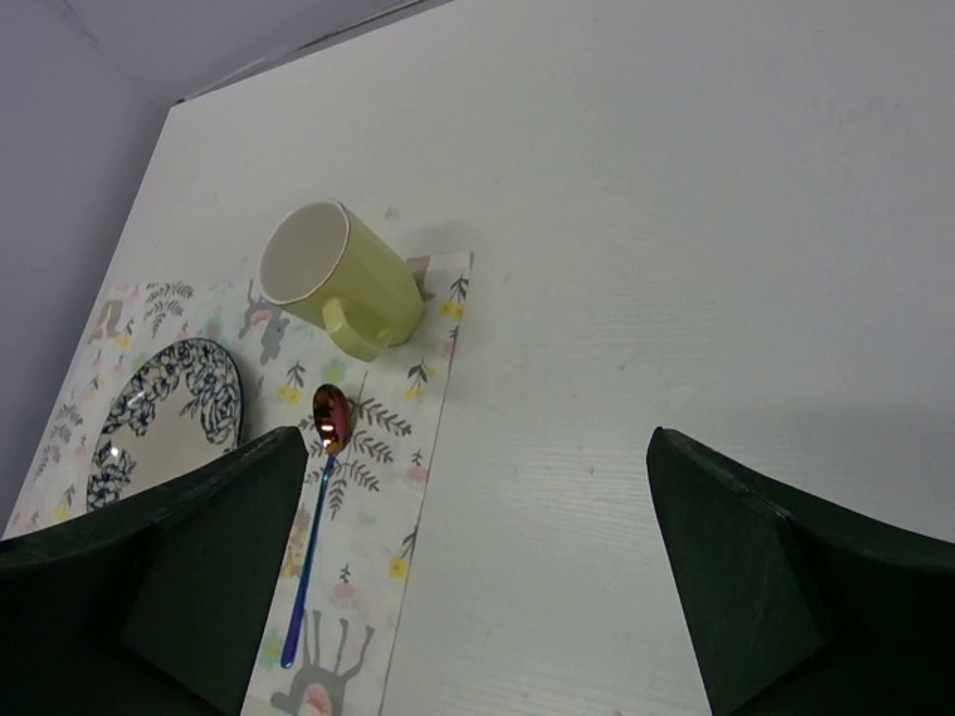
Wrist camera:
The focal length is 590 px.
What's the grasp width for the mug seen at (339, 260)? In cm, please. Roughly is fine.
Close to 7cm.
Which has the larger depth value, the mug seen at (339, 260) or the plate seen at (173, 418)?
The more distant is the plate.
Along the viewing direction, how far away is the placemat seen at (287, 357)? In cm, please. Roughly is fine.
Estimated at 53cm.
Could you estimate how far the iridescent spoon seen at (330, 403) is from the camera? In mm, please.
About 453mm from the camera.
